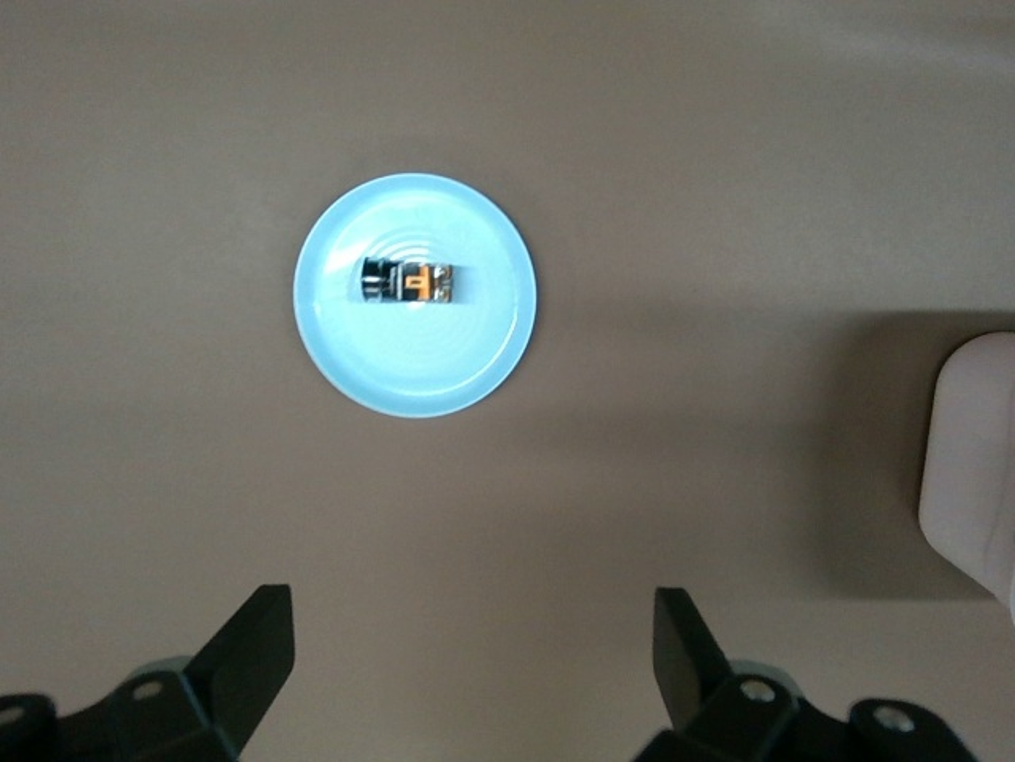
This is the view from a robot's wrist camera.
width check, the blue plate located at (406, 357) vs 46 cm: is it wider
1) No 2) Yes
1
What distance separates the blue plate located at (406, 357) from the camera?
1) 49.4 cm 2) 90.7 cm
1
